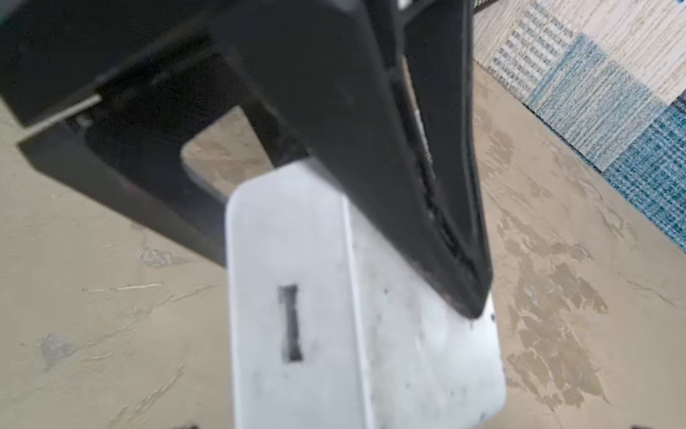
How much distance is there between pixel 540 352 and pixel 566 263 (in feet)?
0.361

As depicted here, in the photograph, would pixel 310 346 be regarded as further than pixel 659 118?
No

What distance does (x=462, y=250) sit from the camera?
107 millimetres

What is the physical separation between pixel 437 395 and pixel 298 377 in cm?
2.8

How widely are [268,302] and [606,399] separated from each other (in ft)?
1.313

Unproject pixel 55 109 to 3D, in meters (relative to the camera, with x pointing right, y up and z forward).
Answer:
(-0.049, 0.018, 0.096)

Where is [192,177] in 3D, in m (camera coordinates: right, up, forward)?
(-0.032, 0.008, 0.117)

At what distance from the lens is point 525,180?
20.81 inches

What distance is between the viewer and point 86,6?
8.0 cm

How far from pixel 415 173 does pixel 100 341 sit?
26.6 cm

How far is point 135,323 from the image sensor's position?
313mm

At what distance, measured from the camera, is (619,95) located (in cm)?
56.2

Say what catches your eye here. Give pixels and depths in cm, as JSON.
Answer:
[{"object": "white plug", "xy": [363, 357], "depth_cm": 8.9}]

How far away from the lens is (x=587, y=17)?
0.548 m

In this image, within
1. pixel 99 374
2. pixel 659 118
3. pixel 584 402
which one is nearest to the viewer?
pixel 99 374

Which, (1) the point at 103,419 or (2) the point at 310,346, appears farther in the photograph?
(1) the point at 103,419

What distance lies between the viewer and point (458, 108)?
112 mm

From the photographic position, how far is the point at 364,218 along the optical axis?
94 mm
